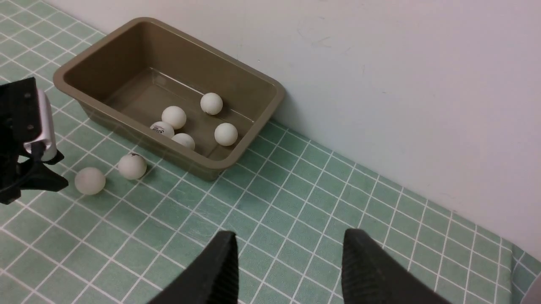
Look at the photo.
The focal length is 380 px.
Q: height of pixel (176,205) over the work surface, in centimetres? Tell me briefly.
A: It's 0.0 centimeters up.
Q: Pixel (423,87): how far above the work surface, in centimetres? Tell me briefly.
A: It's 20.6 centimeters up.
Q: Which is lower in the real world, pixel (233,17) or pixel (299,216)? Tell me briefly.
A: Pixel (299,216) is lower.
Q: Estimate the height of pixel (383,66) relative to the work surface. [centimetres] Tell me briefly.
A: Its height is 20.9 centimeters.
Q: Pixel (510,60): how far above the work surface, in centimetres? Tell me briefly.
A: Its height is 29.6 centimeters.
